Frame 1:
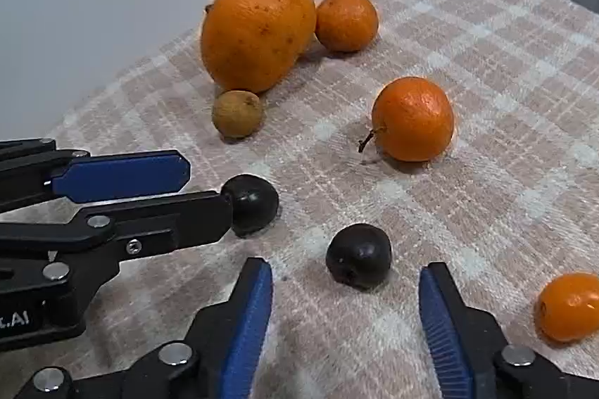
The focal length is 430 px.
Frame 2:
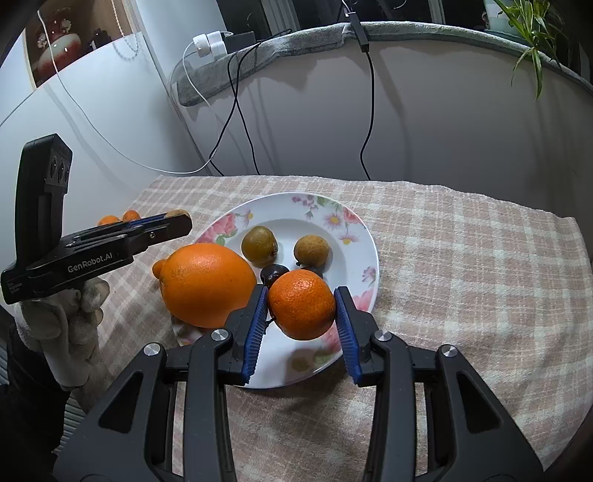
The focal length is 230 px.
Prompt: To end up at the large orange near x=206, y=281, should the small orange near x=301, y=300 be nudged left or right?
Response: Left

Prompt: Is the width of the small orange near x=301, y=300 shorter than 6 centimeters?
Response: Yes

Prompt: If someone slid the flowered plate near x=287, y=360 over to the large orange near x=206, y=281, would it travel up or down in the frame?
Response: Up

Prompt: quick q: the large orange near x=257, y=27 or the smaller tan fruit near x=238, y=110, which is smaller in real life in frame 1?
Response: The smaller tan fruit

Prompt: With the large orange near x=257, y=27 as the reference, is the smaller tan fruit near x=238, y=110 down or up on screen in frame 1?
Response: Down

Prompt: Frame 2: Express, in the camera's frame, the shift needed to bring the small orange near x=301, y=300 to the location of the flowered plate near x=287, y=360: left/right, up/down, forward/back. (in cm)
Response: 0.9 centimeters left, then 5.2 centimeters down, then 3.0 centimeters forward

